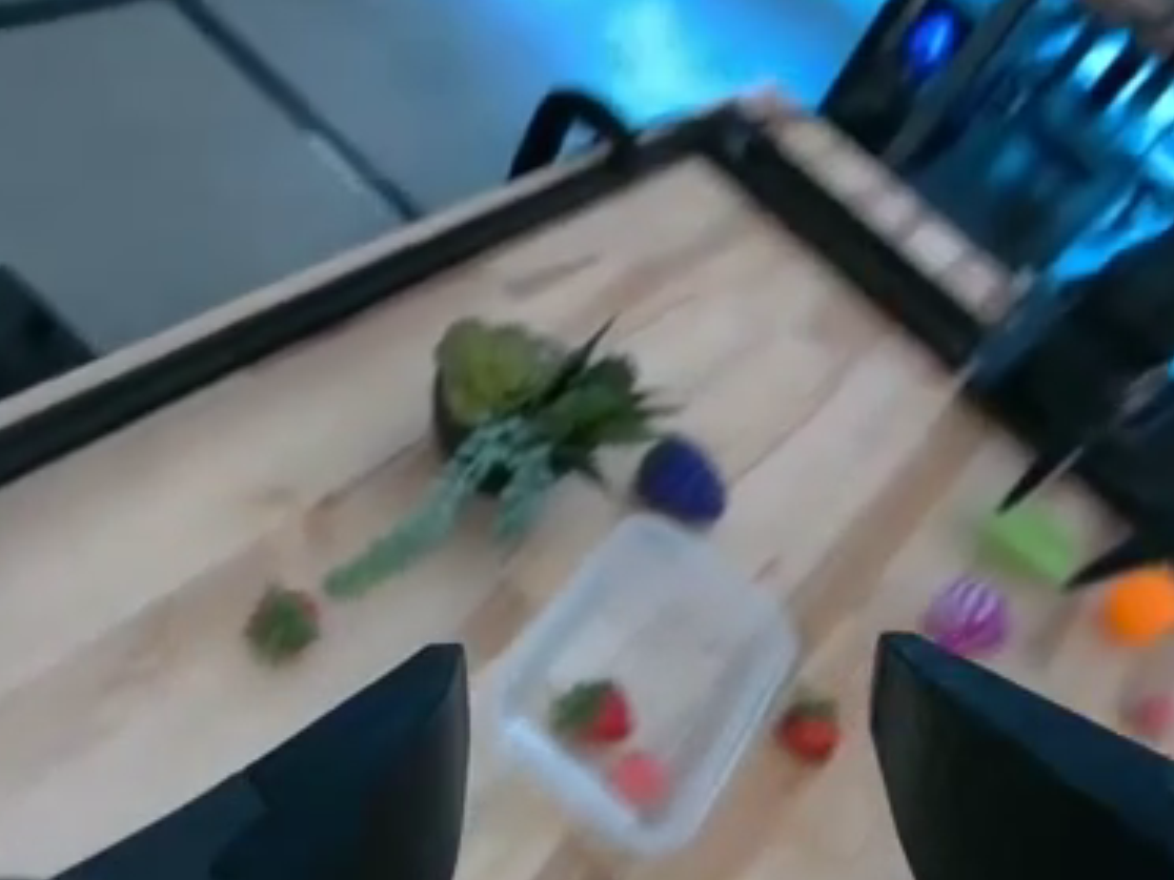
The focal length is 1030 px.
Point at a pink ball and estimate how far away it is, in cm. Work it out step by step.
Pixel: (964, 622)
Edge pixels: (936, 601), (1006, 636)
Span in the image = √((1006 - 936)² + (636 - 601)²) = 78 px
Actual span ≈ 4.9 cm
Distance from the camera = focal length × actual span / span in the image = 1030 × 4.9 / 78 = 64.7 cm
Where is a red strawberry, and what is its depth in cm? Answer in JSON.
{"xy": [594, 711], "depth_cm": 53.9}
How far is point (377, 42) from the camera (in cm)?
225.4
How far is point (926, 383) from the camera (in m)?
0.858
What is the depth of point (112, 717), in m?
0.468
